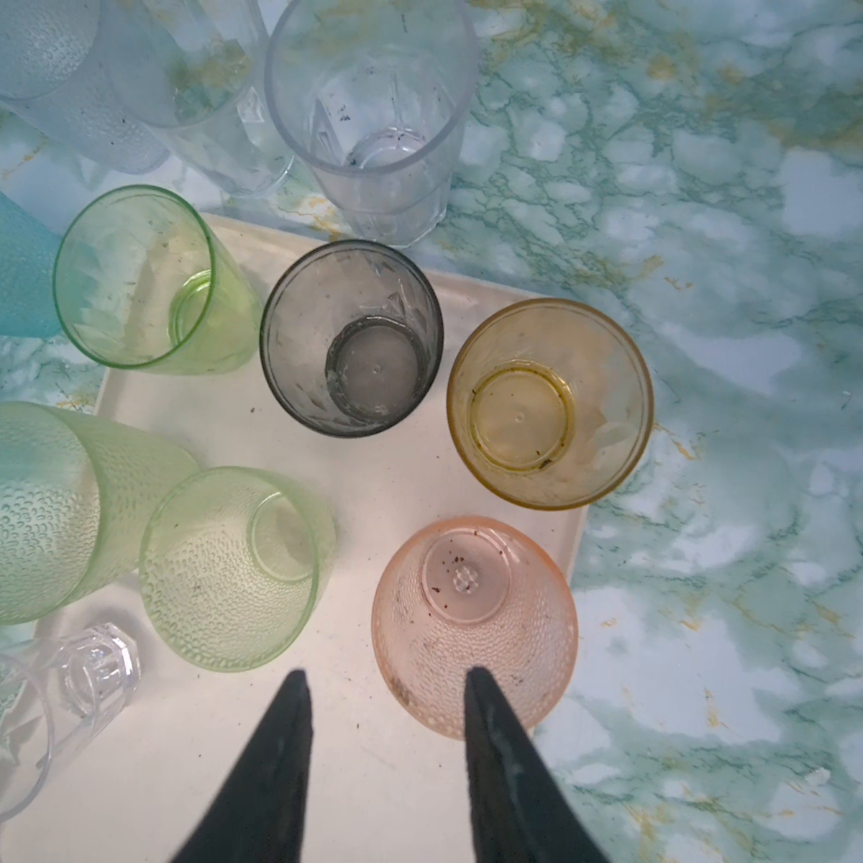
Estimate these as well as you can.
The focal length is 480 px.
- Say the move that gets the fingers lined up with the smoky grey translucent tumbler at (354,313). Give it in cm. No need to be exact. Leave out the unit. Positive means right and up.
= [-1, +2]
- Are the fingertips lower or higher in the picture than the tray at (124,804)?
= higher
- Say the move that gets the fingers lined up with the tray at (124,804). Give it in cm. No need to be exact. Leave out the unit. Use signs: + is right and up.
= [-14, -21]
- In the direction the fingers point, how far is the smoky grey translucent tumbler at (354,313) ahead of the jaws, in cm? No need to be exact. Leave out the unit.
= 19
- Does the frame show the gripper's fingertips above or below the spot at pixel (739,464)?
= below
